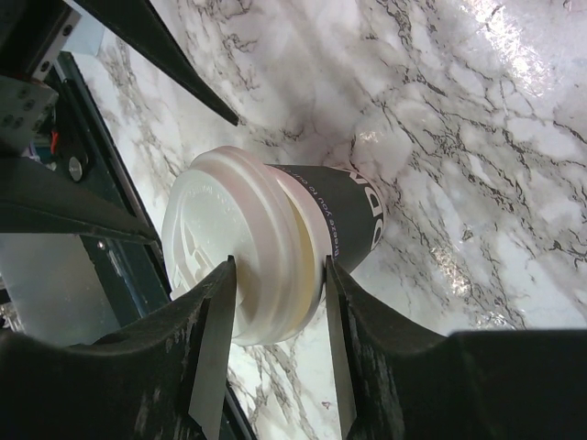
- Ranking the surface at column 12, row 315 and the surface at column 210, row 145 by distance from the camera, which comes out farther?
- the surface at column 12, row 315
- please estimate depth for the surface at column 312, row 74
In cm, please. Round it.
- 25 centimeters
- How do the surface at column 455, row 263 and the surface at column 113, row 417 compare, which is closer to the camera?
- the surface at column 113, row 417
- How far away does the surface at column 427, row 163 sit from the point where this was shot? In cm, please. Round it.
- 21 centimeters
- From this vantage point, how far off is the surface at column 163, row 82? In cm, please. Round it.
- 34 centimeters
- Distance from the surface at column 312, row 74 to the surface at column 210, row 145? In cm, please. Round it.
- 12 centimeters
